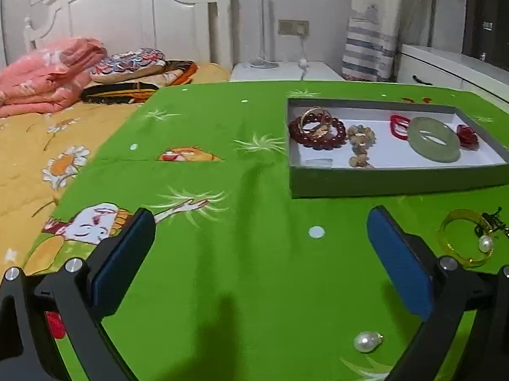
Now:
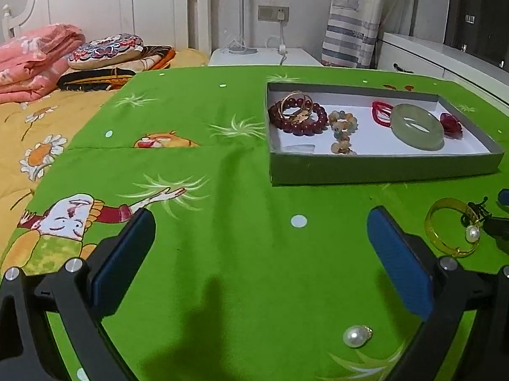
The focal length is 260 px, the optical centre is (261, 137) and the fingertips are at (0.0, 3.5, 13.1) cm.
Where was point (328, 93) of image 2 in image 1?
[347, 108]
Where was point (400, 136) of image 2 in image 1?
[417, 149]
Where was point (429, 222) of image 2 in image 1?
[442, 233]
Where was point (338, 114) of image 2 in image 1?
[356, 128]
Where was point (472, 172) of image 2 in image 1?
[487, 183]
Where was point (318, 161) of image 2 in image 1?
[336, 174]
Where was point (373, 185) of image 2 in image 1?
[389, 197]
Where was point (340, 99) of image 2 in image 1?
[359, 113]
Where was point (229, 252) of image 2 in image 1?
[248, 261]
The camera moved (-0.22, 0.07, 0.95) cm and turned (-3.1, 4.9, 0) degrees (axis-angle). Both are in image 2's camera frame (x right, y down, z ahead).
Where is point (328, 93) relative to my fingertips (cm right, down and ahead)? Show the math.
In image 1: (347, 108)
Lens distortion: small
Without the rotation = (347, 108) rotated by (3.1, -4.9, 0) degrees = (323, 95)
Shift in x = 323 - 328 = -5 px, too small to triangulate
Depth by eye: about 35.0 cm
Right of the camera: about 9.3 cm
Down from the camera: about -6.2 cm
From the fingertips = (right, down, depth) - fingertips = (9.3, -6.2, 35.0) - (0.0, 3.5, 13.1) = (9.3, -9.7, 21.9) cm
Would closing now pinch that exact spot? no
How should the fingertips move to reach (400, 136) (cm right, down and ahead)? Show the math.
In image 1: (417, 149)
Lens distortion: too large to triangulate
Depth by eye: about 27.8 cm
Right of the camera: about 16.6 cm
Down from the camera: about -0.1 cm
From the fingertips = (right, down, depth) - fingertips = (16.6, -0.1, 27.8) - (0.0, 3.5, 13.1) = (16.6, -3.6, 14.7) cm
Would closing now pinch that exact spot? no
